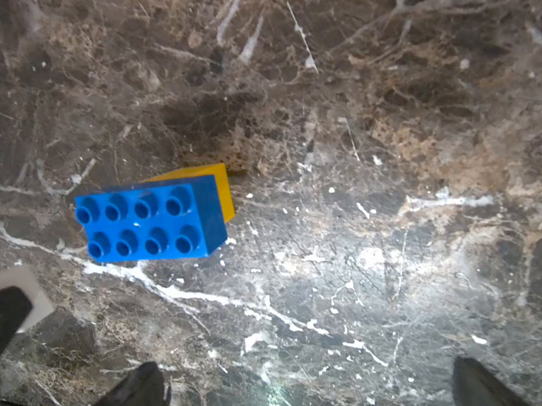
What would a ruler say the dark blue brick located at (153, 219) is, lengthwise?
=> 0.065 m
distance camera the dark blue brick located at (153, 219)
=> 0.133 m
